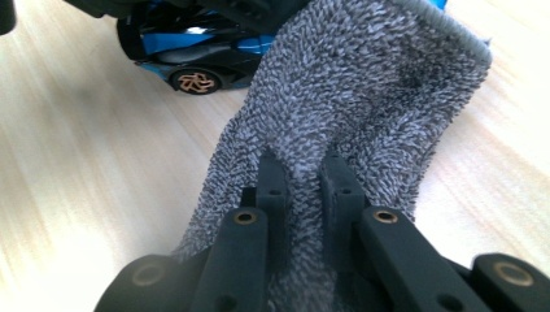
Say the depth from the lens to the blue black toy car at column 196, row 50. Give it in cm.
12.5 cm
